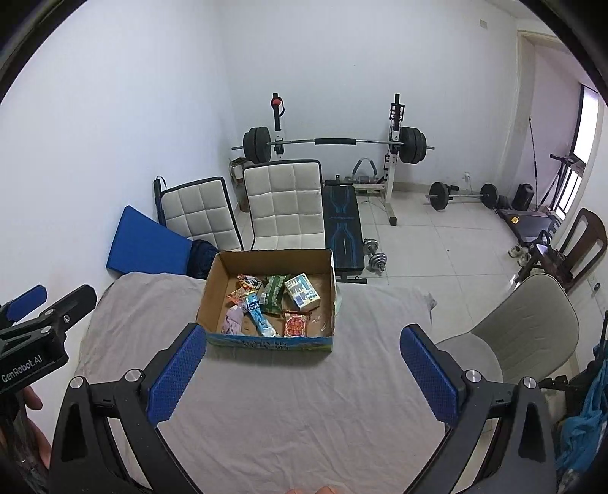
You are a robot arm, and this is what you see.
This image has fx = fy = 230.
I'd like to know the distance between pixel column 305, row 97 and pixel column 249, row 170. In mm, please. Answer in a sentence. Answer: The direct distance between pixel column 305, row 97 and pixel column 249, row 170 works out to 1204 mm.
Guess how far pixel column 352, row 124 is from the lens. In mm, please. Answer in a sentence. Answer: Pixel column 352, row 124 lies at roughly 1877 mm from the camera.
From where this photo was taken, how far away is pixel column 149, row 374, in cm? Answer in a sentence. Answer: Pixel column 149, row 374 has a depth from the camera of 6.9 cm.
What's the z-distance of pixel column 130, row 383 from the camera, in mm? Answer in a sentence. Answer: Looking through the camera, pixel column 130, row 383 is about 61 mm away.
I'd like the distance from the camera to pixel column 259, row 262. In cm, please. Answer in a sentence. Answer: The estimated depth of pixel column 259, row 262 from the camera is 67.6 cm.
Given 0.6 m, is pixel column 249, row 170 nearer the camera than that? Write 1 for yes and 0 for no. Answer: 0
